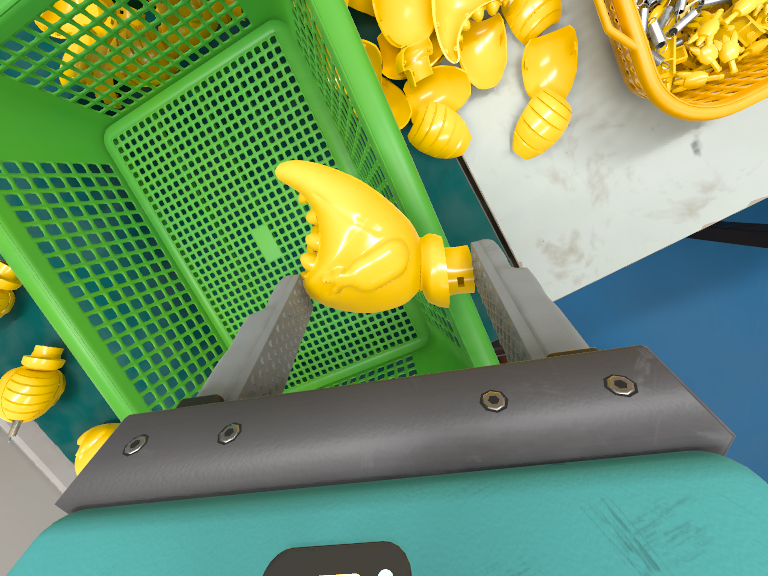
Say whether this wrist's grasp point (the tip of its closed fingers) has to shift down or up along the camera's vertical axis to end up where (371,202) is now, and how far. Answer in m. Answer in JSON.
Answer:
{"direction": "up", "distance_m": 0.030}

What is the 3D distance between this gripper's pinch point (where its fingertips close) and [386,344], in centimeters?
18.5

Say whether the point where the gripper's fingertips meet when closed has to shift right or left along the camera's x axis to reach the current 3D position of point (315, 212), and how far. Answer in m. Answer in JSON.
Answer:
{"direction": "left", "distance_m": 0.030}

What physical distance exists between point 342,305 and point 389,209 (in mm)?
47

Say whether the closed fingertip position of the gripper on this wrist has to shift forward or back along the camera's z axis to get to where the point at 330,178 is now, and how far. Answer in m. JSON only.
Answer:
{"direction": "back", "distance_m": 0.023}

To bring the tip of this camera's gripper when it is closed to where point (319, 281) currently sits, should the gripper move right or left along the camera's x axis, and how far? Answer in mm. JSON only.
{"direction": "left", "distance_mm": 29}

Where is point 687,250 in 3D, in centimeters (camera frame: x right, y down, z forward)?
(87.0, -10.7, 93.1)

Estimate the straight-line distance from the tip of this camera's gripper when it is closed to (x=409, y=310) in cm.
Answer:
16.8

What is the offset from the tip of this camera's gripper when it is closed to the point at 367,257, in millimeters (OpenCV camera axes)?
(-8, -7, -23)

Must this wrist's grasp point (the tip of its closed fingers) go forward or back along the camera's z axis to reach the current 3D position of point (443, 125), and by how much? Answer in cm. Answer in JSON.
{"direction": "forward", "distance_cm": 11.0}

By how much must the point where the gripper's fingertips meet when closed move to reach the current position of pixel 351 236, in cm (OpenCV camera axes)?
(-1.4, -1.5, -2.4)

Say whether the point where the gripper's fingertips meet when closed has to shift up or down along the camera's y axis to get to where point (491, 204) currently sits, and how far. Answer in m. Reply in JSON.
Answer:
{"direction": "up", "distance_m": 0.069}

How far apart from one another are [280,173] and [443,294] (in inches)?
3.37

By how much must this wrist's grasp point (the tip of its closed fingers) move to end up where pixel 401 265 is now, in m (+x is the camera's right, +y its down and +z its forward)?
(0.006, -0.004, -0.021)

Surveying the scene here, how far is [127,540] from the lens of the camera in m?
0.05

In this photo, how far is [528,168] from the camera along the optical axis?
0.28 metres

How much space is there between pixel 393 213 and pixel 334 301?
4.6 centimetres

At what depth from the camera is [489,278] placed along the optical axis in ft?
0.38

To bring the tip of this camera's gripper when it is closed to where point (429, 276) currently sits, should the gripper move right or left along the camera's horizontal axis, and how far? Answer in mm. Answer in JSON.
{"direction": "right", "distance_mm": 18}

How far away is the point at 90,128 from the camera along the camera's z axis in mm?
294
